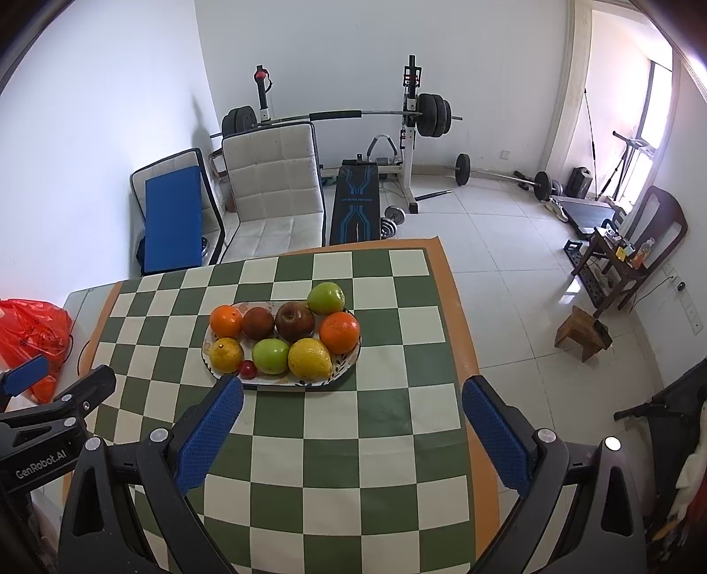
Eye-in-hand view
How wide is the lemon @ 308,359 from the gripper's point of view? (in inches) 2.4
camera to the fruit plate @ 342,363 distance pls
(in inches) 16.2
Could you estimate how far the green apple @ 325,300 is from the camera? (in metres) 0.424
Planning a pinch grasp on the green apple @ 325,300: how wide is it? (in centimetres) 6.2
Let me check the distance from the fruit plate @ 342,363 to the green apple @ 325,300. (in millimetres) 102
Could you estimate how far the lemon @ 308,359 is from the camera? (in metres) 0.365
